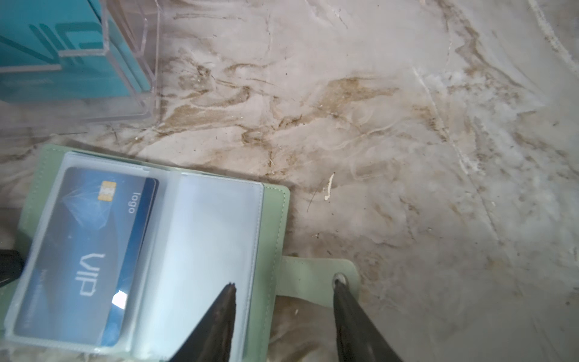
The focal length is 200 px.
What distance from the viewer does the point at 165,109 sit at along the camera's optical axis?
14.6 cm

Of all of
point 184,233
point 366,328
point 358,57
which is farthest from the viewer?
point 358,57

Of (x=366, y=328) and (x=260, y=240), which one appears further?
(x=260, y=240)

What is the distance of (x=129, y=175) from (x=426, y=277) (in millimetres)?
199

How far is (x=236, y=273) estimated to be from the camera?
0.12 metres

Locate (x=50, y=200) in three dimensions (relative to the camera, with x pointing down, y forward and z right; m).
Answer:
(0.012, 0.122, -0.142)

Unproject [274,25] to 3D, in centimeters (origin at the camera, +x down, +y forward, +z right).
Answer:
(-11.7, 16.6, -0.8)

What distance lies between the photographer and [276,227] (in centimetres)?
12.7

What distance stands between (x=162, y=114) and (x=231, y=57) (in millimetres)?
66

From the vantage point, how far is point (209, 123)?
0.15 m

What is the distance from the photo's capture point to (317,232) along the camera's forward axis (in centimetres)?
13.5

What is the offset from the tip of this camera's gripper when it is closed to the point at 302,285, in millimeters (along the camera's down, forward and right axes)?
(11, 29, 11)

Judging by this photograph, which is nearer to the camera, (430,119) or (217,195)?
(217,195)

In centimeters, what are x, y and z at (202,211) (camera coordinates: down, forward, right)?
(1.9, 12.4, -5.0)

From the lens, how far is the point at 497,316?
0.429 feet

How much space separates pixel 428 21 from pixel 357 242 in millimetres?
188

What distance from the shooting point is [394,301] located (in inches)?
5.08

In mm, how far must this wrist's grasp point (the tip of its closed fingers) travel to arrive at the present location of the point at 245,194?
60

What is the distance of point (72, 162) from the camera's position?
5.01 inches

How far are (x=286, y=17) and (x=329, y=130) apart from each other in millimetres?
98

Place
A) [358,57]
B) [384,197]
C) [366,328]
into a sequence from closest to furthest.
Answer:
1. [366,328]
2. [384,197]
3. [358,57]

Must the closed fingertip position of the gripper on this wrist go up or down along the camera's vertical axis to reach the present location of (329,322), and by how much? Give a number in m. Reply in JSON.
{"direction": "down", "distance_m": 0.032}

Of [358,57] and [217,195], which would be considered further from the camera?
[358,57]

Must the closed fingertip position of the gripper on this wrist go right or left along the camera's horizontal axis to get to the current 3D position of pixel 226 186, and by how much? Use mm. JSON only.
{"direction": "left", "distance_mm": 37}

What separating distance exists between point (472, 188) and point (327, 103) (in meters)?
0.12

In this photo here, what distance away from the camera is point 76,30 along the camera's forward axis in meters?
0.11

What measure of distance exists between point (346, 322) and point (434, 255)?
0.10 meters
